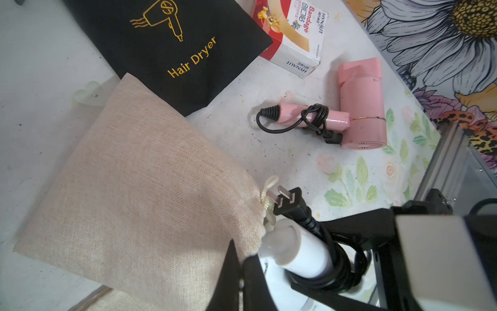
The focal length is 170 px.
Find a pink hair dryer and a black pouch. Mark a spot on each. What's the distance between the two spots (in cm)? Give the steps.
Pink hair dryer: at (359, 123), depth ≈ 29.6 cm
Black pouch: at (185, 44), depth ≈ 27.0 cm
Offset in the image plane ≈ 30.8 cm
Depth offset = 29.6 - 27.0 = 2.6 cm
Straight-line distance = sqrt(offset in the image plane^2 + depth offset^2) = sqrt(30.8^2 + 2.6^2) = 30.9 cm
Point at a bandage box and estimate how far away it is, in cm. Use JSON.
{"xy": [292, 21], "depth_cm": 29.8}
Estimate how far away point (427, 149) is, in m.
0.422
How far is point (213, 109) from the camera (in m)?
0.277
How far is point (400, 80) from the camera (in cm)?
42.9
